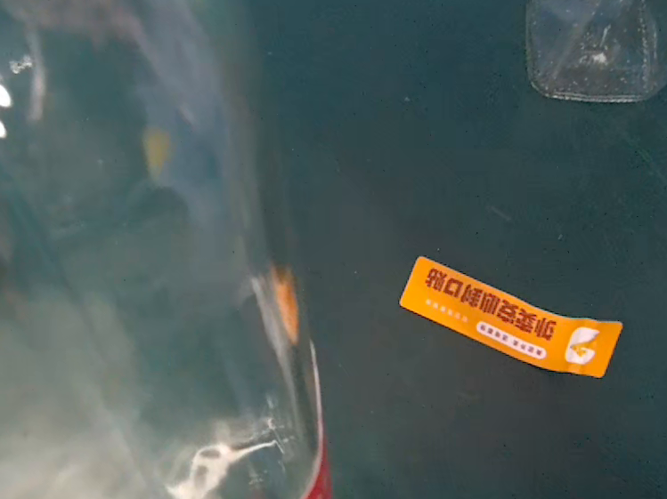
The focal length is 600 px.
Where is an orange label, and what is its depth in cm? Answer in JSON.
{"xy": [561, 343], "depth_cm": 23.0}
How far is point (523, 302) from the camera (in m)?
0.23
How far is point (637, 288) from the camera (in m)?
0.23
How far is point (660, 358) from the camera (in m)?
0.23
